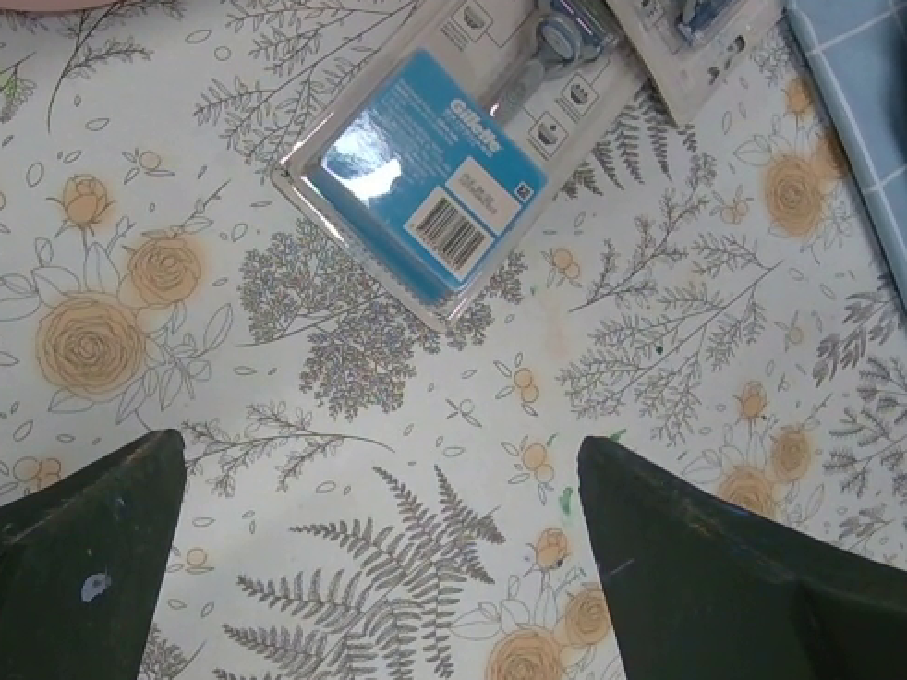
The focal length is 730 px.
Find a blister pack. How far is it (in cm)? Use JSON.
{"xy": [440, 154], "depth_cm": 30.4}
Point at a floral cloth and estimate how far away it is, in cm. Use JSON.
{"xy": [61, 265], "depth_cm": 27.6}
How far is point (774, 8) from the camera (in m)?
0.39
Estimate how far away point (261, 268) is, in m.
0.30
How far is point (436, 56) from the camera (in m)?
0.33
